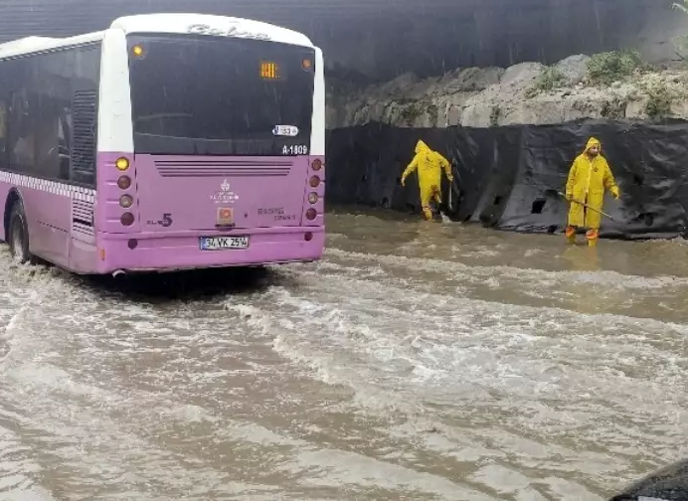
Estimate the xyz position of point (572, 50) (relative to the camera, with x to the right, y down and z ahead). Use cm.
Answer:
(522, -457, 2095)

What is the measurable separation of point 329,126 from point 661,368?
2016 cm

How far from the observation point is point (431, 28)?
25.3 meters

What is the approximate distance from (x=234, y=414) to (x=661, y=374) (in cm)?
335

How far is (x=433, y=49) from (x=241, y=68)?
51.9 feet

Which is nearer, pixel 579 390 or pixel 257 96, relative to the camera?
pixel 579 390

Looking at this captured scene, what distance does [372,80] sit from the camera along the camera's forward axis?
26.7 m

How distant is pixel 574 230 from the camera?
15.0 m

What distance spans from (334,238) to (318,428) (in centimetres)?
1062

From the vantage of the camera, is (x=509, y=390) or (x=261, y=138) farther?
(x=261, y=138)

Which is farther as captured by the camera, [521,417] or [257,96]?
[257,96]

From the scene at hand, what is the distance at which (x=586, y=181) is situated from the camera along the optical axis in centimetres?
1463

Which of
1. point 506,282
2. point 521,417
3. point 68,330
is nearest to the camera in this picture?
point 521,417

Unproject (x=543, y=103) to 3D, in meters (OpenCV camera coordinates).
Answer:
(3.76, -2.76, 17.36)

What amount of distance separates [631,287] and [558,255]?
8.87 ft

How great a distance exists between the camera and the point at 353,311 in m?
9.63

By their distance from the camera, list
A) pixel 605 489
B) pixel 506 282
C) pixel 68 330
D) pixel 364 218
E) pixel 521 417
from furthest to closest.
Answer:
pixel 364 218 > pixel 506 282 > pixel 68 330 > pixel 521 417 > pixel 605 489

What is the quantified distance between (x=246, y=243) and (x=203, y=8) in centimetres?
1476

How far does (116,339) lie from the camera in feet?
28.1

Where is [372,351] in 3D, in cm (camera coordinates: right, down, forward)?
(24, 85, 796)

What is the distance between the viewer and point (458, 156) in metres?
18.7

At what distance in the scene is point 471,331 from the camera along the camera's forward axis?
8.71 m

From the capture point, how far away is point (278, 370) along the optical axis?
7424mm
